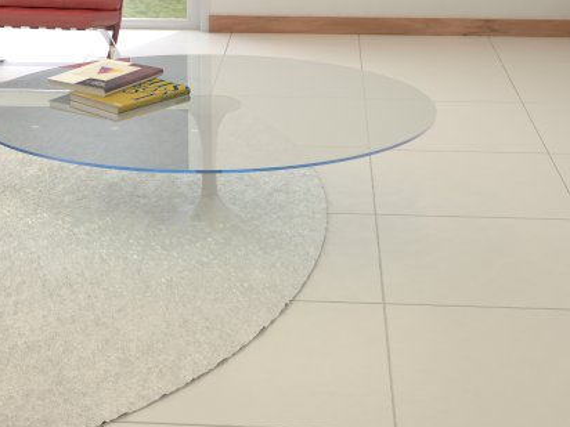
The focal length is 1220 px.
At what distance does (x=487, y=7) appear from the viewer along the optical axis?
6.65m

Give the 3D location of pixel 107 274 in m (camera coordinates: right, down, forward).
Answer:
(-0.54, 0.19, 3.73)

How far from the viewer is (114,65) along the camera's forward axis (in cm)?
429

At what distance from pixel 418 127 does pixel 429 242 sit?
411mm

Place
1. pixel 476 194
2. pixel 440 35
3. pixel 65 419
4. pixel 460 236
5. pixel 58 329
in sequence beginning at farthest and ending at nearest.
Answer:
pixel 440 35 > pixel 476 194 > pixel 460 236 > pixel 58 329 > pixel 65 419

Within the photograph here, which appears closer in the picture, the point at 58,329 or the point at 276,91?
the point at 58,329

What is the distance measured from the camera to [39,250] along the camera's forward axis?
387 centimetres

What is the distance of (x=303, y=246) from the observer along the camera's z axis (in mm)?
3947

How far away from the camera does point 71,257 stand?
3832mm

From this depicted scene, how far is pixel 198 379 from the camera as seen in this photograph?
3.15m

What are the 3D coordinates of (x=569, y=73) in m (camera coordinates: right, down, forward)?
(1.37, -0.68, 5.98)

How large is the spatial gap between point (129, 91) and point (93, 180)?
1.78ft

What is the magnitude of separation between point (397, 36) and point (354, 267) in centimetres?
310

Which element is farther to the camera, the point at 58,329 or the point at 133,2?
the point at 133,2

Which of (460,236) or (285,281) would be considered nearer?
(285,281)

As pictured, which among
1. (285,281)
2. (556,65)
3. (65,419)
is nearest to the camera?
(65,419)

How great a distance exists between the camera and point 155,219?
13.5 feet

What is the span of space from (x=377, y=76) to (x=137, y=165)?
4.03 feet

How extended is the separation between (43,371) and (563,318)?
1457 mm

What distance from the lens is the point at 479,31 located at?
6.69 meters

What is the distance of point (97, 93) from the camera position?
4027 mm

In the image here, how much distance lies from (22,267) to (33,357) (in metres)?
0.59

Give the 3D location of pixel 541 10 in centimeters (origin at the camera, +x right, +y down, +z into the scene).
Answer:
(138, -110, 665)
